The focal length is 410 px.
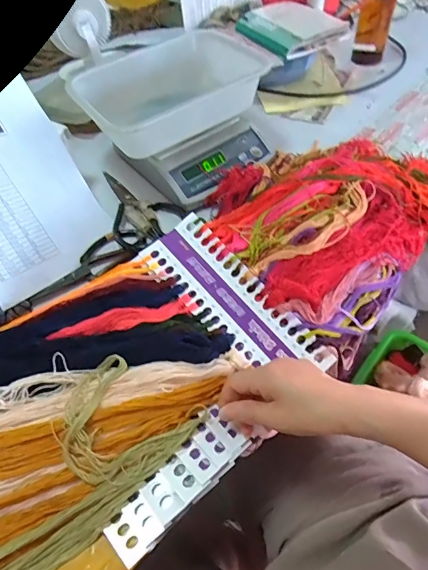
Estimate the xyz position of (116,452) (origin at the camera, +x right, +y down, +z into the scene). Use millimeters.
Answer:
(-91, 157, 382)

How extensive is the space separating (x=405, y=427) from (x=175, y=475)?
212 mm

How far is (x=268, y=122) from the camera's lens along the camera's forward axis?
2.538 feet

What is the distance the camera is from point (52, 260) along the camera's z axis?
562 millimetres

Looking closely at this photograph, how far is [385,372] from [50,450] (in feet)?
2.634

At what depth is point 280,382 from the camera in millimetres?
367

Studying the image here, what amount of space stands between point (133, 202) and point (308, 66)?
1.551 ft

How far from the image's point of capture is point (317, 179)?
1.803ft

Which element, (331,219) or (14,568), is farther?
(331,219)

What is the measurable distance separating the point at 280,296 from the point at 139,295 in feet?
0.528

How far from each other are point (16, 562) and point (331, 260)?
449 mm

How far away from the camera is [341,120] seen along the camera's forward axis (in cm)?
74.6

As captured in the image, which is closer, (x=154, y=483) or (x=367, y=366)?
(x=154, y=483)

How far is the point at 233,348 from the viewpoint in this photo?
44.9cm

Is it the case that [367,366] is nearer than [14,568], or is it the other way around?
[14,568]

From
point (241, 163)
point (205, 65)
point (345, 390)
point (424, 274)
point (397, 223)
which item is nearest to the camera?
point (345, 390)

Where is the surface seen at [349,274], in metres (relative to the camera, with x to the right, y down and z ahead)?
(0.167, -0.012, 0.501)

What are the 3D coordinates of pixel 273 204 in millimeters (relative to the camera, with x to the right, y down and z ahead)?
(80, -108, 547)

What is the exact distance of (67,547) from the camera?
0.372m

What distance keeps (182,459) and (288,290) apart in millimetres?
211

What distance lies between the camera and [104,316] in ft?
1.480

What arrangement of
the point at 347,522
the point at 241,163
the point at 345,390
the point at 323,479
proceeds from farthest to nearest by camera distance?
the point at 241,163, the point at 323,479, the point at 347,522, the point at 345,390

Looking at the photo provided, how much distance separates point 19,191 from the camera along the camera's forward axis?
1.839 feet
